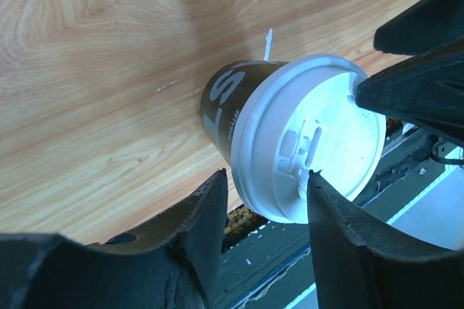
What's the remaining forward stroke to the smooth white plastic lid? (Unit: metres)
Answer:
0.012 meters
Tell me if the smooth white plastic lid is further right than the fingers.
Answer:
Yes
